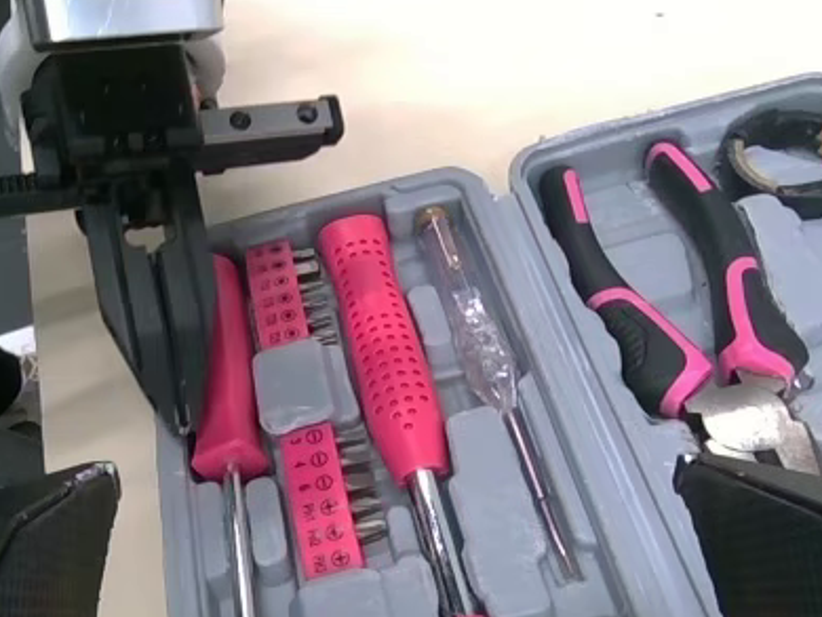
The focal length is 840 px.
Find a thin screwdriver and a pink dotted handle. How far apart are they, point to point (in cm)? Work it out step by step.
Thin screwdriver: pixel (479, 342), depth ≈ 24.7 cm
Pink dotted handle: pixel (401, 405), depth ≈ 23.5 cm
Gap in the image plane ≈ 3.1 cm
Depth gap = 24.7 - 23.5 = 1.2 cm
Distance = √(gap in the image plane² + depth gap²) = √(3.1² + 1.2²) = 3.3 cm
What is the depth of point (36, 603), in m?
0.07
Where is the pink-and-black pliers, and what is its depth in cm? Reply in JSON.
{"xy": [738, 415], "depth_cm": 21.9}
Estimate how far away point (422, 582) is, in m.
0.21
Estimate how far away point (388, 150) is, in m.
0.32
